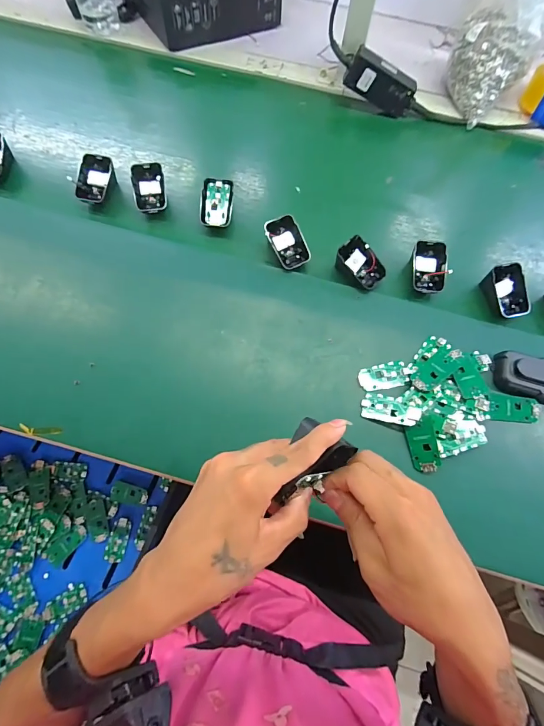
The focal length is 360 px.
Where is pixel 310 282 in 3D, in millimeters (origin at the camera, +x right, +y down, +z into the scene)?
(52, -108, 482)

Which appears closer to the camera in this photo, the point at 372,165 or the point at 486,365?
the point at 486,365

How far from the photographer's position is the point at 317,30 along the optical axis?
697 millimetres

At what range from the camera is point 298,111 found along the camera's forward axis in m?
0.666

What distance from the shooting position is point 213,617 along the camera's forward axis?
43.6cm

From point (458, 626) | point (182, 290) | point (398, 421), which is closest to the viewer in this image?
point (458, 626)

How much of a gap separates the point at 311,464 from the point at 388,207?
0.620 m

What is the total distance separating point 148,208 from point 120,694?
0.527m

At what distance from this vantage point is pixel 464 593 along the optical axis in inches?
8.63

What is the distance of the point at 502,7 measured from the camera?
0.610 m

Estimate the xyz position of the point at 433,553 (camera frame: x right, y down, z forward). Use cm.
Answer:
(10.0, 11.7, 22.0)

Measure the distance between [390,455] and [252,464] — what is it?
243mm

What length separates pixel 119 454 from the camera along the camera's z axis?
415 mm

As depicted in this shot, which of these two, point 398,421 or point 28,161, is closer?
point 398,421

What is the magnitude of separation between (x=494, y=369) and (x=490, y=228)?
1.607ft

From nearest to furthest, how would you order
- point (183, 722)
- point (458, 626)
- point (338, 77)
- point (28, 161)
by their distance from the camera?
1. point (458, 626)
2. point (183, 722)
3. point (28, 161)
4. point (338, 77)

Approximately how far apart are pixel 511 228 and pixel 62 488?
0.990 meters

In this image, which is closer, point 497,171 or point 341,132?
point 341,132

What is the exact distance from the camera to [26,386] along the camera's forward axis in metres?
0.420

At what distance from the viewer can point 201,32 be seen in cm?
66.2

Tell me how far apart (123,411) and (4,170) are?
1.373ft

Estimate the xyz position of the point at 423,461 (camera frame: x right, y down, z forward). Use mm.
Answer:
(173, 113, 410)

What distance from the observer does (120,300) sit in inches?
18.67
